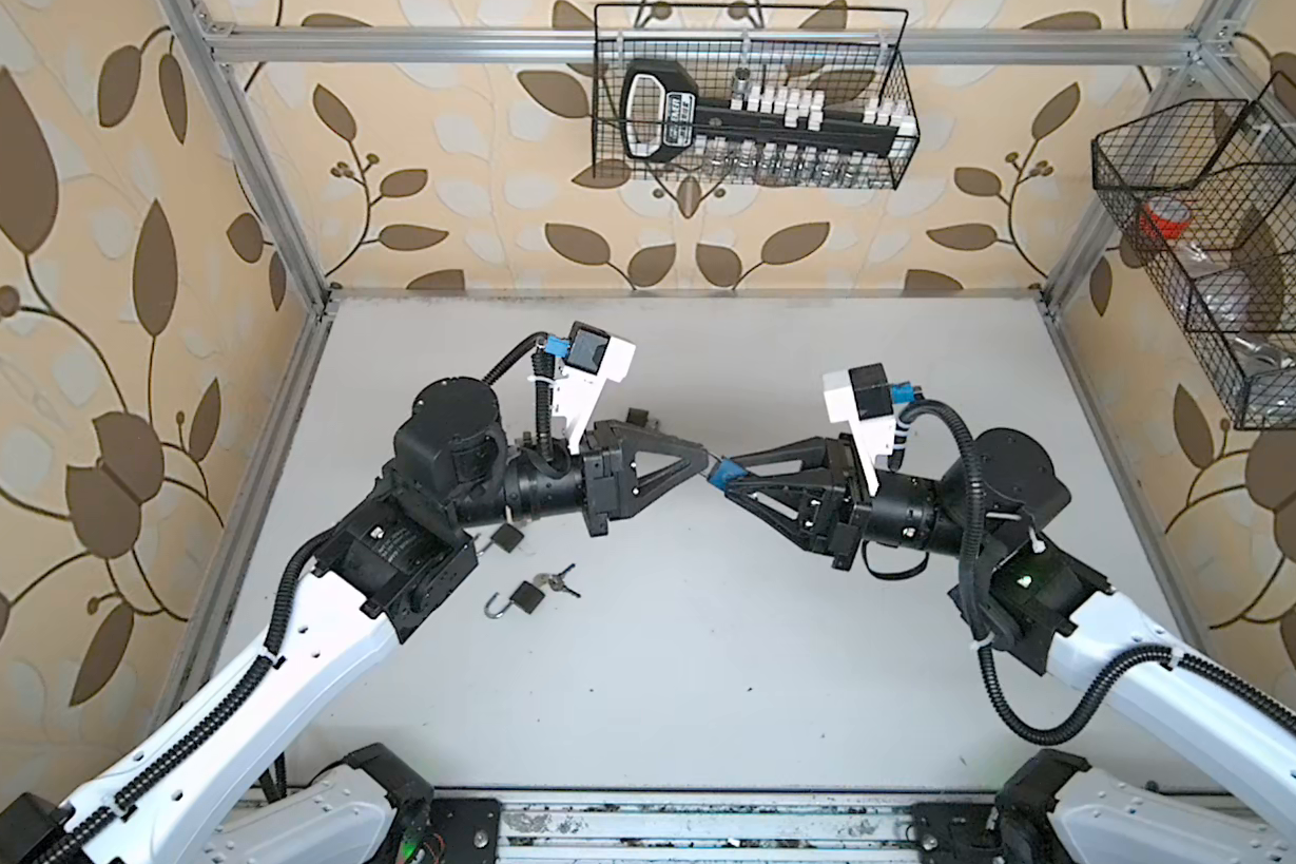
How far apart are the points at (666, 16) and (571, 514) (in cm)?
64.0
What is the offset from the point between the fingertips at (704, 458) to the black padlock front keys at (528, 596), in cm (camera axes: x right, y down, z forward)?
-18.2, 19.7, 30.9
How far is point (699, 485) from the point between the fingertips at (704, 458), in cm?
2.2
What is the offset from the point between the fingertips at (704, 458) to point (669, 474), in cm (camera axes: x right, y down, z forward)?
-2.8, 1.2, -0.1
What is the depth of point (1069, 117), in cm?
102.3
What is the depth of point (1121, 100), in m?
1.004
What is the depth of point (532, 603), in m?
0.910
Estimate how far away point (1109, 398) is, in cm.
115.1
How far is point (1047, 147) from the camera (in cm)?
104.7
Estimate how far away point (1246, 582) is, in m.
0.870
